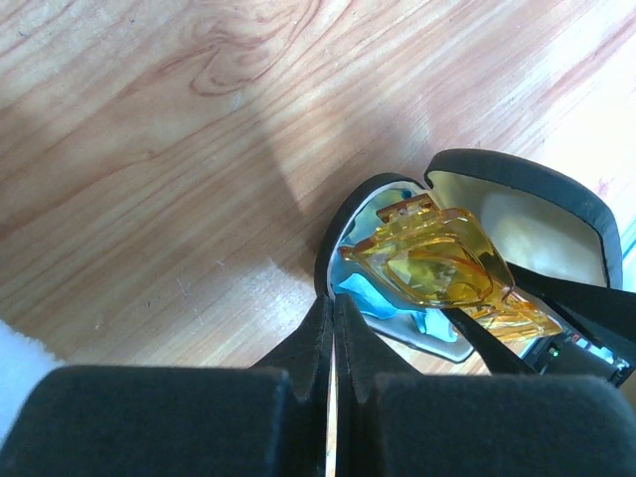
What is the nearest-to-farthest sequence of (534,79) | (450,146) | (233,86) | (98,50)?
(98,50) → (233,86) → (450,146) → (534,79)

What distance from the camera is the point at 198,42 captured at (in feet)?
0.35

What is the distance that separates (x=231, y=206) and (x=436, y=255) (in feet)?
0.23

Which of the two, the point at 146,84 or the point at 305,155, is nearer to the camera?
the point at 146,84

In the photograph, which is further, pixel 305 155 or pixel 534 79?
pixel 534 79

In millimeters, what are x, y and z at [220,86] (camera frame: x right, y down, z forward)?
(-26, -40, 115)

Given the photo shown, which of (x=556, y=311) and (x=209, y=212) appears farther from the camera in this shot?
(x=556, y=311)

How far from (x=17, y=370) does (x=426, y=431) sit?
63mm

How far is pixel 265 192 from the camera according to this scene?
13.8 centimetres

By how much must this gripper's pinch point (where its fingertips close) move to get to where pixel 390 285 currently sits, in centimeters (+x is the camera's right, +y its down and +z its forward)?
(2.1, -0.3, 0.8)

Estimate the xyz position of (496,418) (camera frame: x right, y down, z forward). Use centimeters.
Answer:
(1.3, 1.3, 3.0)

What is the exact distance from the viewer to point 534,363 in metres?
0.41

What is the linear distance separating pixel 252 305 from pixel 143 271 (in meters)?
0.04

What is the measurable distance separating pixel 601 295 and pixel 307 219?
103mm

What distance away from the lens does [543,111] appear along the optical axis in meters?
0.23

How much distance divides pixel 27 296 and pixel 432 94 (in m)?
0.15

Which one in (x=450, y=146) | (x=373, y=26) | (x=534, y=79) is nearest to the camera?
(x=373, y=26)

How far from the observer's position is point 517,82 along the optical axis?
0.20 metres

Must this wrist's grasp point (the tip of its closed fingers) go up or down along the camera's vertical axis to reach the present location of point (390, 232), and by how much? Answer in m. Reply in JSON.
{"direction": "up", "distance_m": 0.022}

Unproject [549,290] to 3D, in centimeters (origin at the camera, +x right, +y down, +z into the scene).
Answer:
(8.5, 1.9, 15.3)

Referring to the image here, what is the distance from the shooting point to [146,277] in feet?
0.41

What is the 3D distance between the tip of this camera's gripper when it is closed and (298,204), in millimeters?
34

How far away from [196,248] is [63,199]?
39mm

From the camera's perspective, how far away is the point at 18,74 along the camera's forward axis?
0.09 metres

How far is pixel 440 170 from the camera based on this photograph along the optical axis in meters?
0.15

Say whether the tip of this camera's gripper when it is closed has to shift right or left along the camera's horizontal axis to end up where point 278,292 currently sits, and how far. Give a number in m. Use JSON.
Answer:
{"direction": "left", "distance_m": 0.020}

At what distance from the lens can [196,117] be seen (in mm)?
114
